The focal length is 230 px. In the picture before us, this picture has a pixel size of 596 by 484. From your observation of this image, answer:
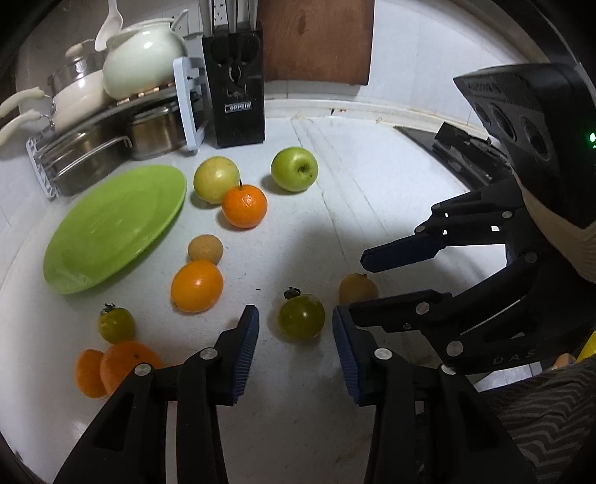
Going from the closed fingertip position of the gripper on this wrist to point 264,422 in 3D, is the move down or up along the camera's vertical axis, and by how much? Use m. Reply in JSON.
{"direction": "down", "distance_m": 0.060}

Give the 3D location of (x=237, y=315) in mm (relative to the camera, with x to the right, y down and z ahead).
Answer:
(-39, 43, 149)

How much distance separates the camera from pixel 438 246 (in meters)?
0.123

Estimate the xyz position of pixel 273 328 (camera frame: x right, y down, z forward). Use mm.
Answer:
(-14, 49, 143)

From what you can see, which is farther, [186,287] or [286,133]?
[286,133]

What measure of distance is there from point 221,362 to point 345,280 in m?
0.096

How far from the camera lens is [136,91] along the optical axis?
0.222m

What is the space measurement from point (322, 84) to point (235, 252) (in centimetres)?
48.3

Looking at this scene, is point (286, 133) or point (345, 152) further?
point (286, 133)

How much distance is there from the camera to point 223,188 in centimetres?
21.1

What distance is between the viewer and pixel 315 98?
46.0cm

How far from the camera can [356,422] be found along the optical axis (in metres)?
0.101

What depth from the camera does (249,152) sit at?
32.9 centimetres

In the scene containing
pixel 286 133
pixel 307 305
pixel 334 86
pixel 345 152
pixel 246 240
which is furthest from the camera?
pixel 334 86

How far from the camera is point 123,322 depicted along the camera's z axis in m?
0.119

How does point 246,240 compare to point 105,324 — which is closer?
point 105,324

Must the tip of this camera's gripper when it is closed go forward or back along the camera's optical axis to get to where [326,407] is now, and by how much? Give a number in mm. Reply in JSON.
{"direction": "back", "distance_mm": 22}

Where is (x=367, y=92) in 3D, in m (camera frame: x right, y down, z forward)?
(0.179, -0.404, 0.453)

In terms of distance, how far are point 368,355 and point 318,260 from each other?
4.40 inches

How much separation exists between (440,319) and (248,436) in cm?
11.6

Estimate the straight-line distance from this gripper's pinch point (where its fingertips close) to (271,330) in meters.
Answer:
0.025

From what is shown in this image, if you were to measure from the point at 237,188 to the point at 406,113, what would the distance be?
0.558 m

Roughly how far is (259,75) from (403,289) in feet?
1.150

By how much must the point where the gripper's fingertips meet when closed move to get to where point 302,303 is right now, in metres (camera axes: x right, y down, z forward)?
(0.004, -0.006, -0.002)

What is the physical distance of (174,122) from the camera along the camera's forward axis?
322 millimetres

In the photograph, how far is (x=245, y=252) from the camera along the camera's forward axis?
0.616 feet

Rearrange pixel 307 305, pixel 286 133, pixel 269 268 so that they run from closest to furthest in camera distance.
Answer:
pixel 307 305
pixel 269 268
pixel 286 133
